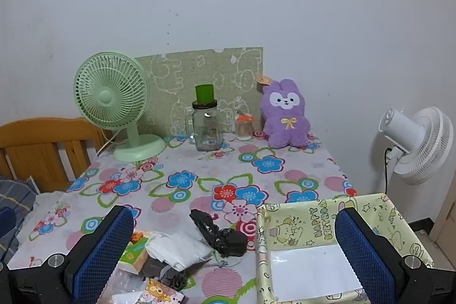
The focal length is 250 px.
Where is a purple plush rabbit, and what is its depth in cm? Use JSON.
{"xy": [287, 126], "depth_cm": 68.4}
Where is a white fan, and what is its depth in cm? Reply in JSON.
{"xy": [422, 138], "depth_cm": 64.0}
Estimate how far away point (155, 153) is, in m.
0.712
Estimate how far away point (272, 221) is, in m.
0.320
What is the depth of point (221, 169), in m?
0.612
